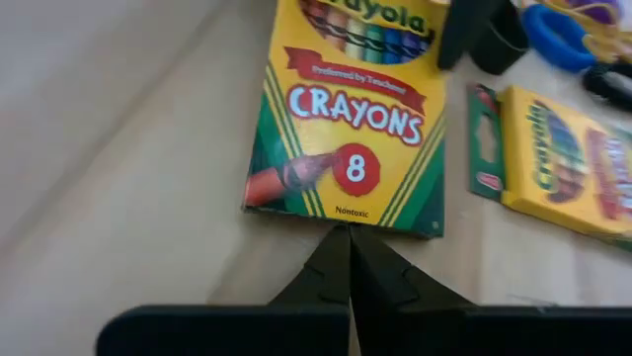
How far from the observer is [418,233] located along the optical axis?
112mm

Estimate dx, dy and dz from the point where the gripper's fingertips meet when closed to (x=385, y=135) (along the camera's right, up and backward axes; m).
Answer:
(0.014, 0.036, -0.006)

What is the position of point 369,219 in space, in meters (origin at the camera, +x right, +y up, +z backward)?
(0.017, -0.012, -0.106)

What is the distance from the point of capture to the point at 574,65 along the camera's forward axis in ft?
0.629

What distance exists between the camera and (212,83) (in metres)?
0.124

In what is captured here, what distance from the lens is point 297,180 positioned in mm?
103

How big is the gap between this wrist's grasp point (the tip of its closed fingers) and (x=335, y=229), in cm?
1.0

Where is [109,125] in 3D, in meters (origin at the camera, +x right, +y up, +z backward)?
(-0.070, 0.019, -0.106)

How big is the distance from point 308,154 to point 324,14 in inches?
2.32

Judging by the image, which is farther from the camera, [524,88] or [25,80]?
[524,88]

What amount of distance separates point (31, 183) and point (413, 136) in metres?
0.124

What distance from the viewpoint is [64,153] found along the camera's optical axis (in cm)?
9.9

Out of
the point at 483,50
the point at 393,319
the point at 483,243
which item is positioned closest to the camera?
the point at 393,319

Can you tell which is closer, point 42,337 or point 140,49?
point 42,337

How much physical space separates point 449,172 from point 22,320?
146 millimetres

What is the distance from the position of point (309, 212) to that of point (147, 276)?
50 mm

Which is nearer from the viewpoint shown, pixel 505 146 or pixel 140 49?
pixel 140 49

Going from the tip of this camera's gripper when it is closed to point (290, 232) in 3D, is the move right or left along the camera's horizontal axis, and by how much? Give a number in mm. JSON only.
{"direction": "left", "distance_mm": 19}

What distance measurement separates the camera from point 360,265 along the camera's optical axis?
0.082 m

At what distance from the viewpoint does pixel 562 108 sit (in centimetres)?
16.2

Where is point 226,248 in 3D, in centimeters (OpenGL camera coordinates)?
(-2.9, -2.1, -9.9)

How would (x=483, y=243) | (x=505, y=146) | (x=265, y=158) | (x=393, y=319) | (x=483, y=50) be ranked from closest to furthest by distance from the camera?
(x=393, y=319) < (x=265, y=158) < (x=483, y=243) < (x=505, y=146) < (x=483, y=50)

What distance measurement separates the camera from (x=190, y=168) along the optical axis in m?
0.107

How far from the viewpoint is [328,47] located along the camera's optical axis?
0.119m

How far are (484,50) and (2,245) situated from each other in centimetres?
21.1

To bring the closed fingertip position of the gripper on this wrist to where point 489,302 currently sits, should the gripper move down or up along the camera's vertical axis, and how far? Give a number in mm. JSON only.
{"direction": "down", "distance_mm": 24}

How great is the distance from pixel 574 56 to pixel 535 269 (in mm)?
145
